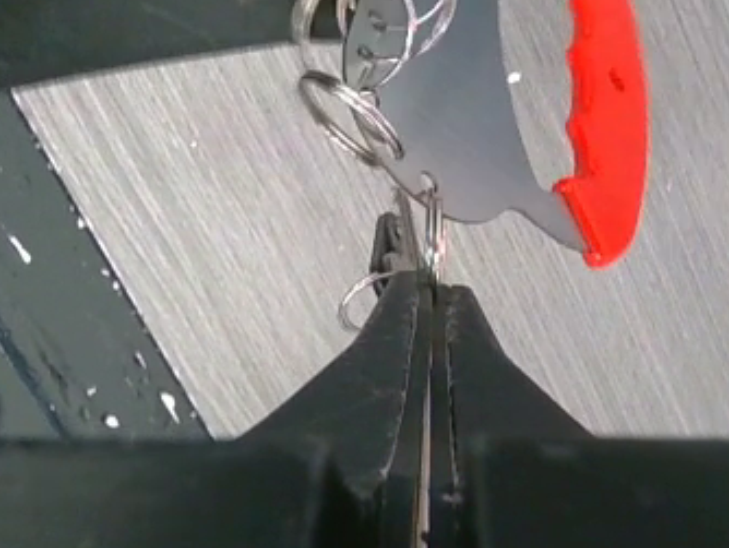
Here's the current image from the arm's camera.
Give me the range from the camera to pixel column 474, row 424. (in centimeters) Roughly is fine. 8 centimeters.
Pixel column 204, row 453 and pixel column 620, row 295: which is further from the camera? Pixel column 620, row 295.
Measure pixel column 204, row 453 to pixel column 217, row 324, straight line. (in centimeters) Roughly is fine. 36 centimeters.
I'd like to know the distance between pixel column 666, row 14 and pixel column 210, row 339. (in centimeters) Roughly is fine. 24 centimeters.
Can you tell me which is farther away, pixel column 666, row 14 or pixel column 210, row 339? Pixel column 210, row 339.
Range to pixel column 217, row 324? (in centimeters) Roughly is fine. 39 centimeters.
